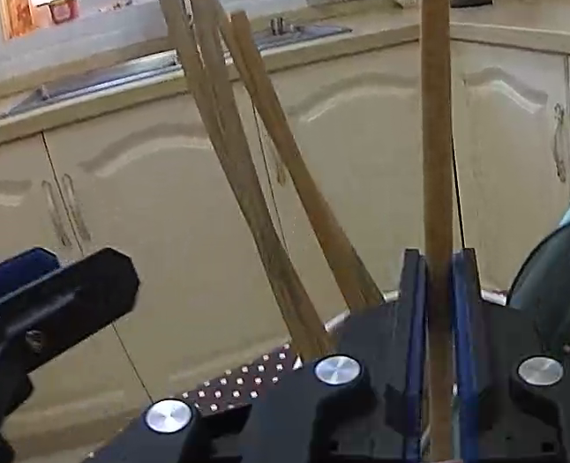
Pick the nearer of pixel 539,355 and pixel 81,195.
Pixel 539,355
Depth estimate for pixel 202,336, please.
120.8 cm
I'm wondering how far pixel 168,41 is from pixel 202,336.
81.8 cm
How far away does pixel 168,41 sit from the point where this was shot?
147.1 cm
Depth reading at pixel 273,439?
7.3 cm
